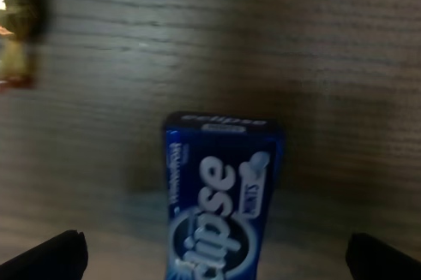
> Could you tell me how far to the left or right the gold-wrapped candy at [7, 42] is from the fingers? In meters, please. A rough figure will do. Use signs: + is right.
-0.08
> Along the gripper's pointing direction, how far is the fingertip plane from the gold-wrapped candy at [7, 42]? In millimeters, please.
29
